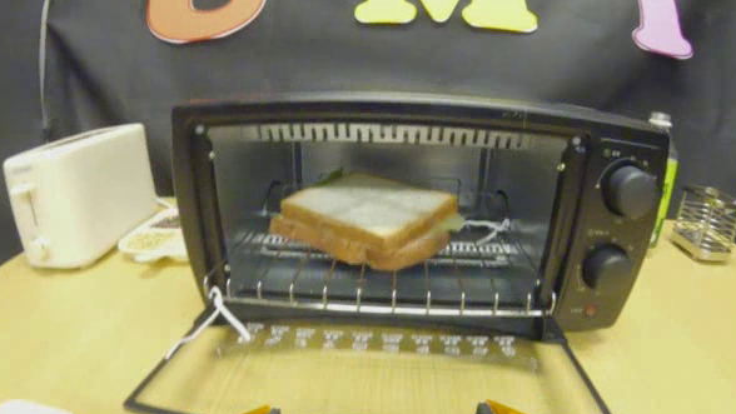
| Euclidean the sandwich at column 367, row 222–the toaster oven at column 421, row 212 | 3.9 centimeters |
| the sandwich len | 12.4 centimeters |
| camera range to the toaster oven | 27.7 centimeters |
